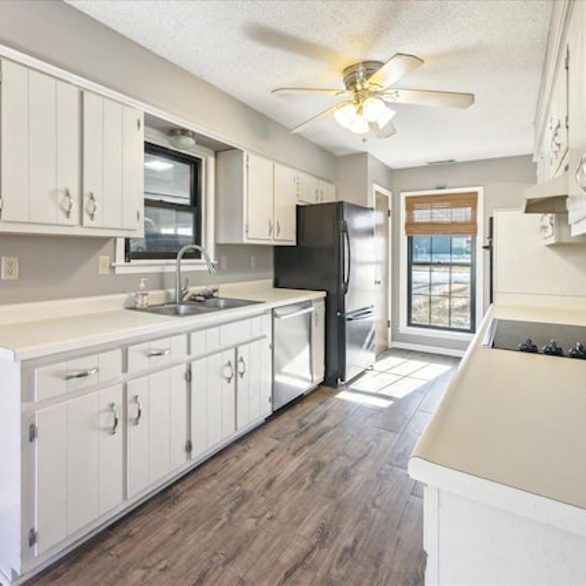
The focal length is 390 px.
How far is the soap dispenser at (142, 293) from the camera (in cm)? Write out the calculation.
Opposite edges: (143, 278), (141, 307)
True size ≈ 19.8 cm
Size in the image = √((143 - 141)² + (307 - 278)²) = 29 px
Depth = focal length · true size / size in the image = 390 · 19.8 / 29 = 266.3 cm
